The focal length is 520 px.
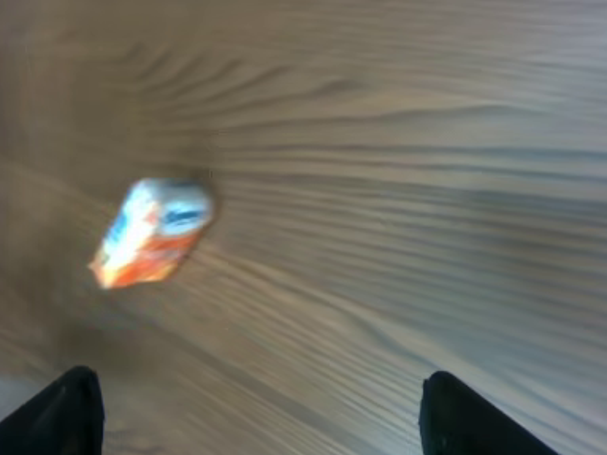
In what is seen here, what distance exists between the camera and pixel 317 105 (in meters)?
0.291

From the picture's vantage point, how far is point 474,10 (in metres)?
0.244

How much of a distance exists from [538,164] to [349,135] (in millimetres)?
95

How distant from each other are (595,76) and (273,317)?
0.210 m

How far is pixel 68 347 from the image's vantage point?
1.427 feet

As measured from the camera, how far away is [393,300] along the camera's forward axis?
27.8cm

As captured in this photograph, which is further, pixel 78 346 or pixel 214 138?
pixel 78 346

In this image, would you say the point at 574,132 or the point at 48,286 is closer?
the point at 574,132

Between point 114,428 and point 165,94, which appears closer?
point 165,94

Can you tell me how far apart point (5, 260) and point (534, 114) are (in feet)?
1.529

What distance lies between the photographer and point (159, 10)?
34.7 centimetres

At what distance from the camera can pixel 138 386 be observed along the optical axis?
0.391 metres

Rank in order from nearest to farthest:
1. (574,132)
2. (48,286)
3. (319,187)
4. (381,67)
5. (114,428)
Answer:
1. (574,132)
2. (381,67)
3. (319,187)
4. (114,428)
5. (48,286)

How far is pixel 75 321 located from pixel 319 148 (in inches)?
10.70

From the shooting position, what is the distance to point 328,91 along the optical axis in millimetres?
287

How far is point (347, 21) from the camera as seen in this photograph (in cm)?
27.7

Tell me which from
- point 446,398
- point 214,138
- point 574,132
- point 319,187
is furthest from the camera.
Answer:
point 214,138

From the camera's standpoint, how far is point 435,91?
0.257 m

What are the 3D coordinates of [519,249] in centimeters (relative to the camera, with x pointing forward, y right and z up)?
(24.4, 9.9, -1.0)

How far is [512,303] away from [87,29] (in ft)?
1.171

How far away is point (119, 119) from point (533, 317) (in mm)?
304

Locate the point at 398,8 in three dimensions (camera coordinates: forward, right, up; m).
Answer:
(0.262, 0.049, 0.113)

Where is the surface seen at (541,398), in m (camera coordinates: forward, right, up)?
(0.245, 0.109, -0.079)
